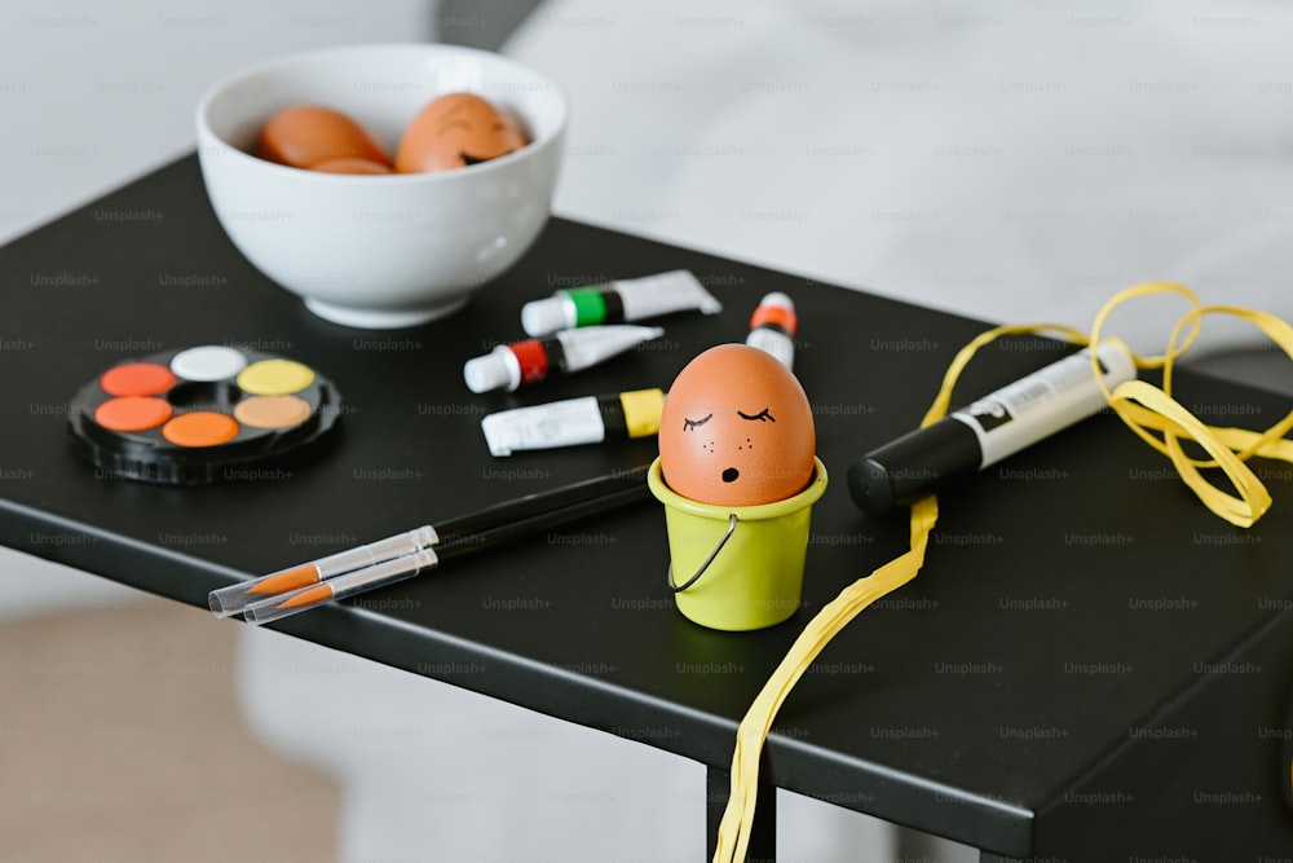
**What's the overall length of the black paint palette in centimeters? Use a full sentence.**
Based on the photo, the length of the black paint palette is estimated at 8.8cm.

**Is the breadth of the white ceramic bowl smaller than 6cm?**
No.

**How wide is the black marker, for grasping purposes in centimeters? Tell me briefly.**
Measured across, the black marker comes to 2.0cm.

**Depth of the red cap paint tube seen at <551, 356> from the viewer in centimeters? Use a full sentence.**
Seen from the camera, the red cap paint tube seen at <551, 356> lies at a depth of 89.2cm.

**Which is nearer in depth, the yellow-green bucket or the white ceramic bowl? Use a full sentence.**
In the comparison between the yellow-green bucket and the white ceramic bowl, the closer to the camera is the yellow-green bucket.

